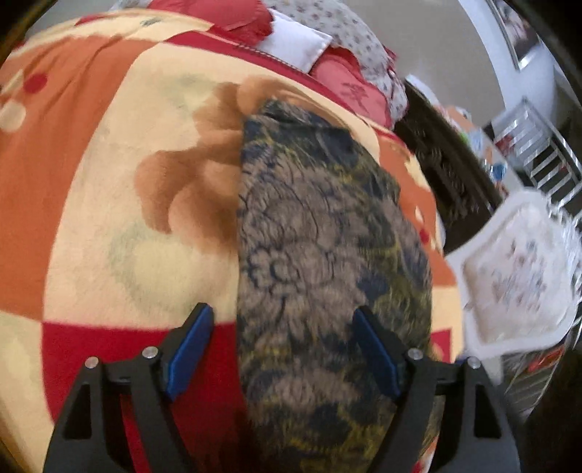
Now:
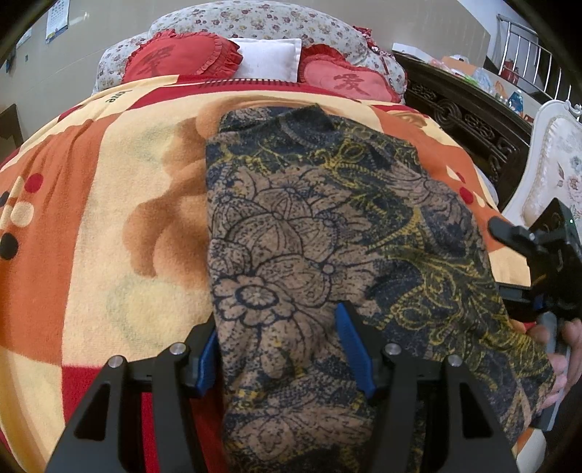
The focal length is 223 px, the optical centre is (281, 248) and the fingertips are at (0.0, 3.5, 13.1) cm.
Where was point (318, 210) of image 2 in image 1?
[333, 210]
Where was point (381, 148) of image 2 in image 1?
[379, 179]
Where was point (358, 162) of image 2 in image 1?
[362, 186]
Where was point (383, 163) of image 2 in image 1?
[378, 193]
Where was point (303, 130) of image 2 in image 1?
[332, 145]
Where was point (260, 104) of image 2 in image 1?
[298, 100]
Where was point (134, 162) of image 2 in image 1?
[162, 102]
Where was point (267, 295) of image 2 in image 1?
[292, 271]
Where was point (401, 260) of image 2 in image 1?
[378, 272]
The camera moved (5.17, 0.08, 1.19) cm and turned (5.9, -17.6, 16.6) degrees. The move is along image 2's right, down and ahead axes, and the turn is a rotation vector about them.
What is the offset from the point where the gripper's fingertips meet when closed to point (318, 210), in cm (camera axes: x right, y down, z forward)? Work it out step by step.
Match in image 1: (333, 210)
Lens distortion: small
Without the rotation = (333, 210) rotated by (-5.9, 17.6, -16.6) degrees = (399, 205)
Shift in x = 399 - 318 = 81 px
Pixels from centre = 399 - 281 = 118 px
Depth = (focal length * move right - pixels from centre * move ahead) / shift = (223 * 5.17 - 118 * 1.19) / 81 = (1152.91 - 140.42) / 81 = 1012.49 / 81 = 12.5 cm
Right of the camera = (x - centre x) * depth / focal length = (318 - 281) * 12.5 / 223 = 2.1 cm
Down from the camera = (y - centre y) * depth / focal length = (210 - 248) * 12.5 / 223 = -2.1 cm
Offset = (right, down, depth) - fingertips = (2.1, -2.1, 12.5) - (0.0, 3.5, 13.1) = (2.1, -5.6, -0.6) cm
Between the fingers? no
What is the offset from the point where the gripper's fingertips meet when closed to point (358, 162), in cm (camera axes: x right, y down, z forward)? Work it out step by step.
Match in image 1: (362, 186)
Lens distortion: small
Without the rotation = (362, 186) rotated by (-5.9, 17.6, -16.6) degrees = (425, 168)
Shift in x = 425 - 358 = 67 px
Pixels from centre = 425 - 281 = 144 px
Depth = (focal length * move right - pixels from centre * move ahead) / shift = (223 * 5.17 - 144 * 1.19) / 67 = (1152.91 - 171.36) / 67 = 981.55 / 67 = 14.6 cm
Right of the camera: about 5.6 cm
Down from the camera: about -6.2 cm
Offset = (right, down, depth) - fingertips = (5.6, -6.2, 14.6) - (0.0, 3.5, 13.1) = (5.6, -9.7, 1.5) cm
Between the fingers? no
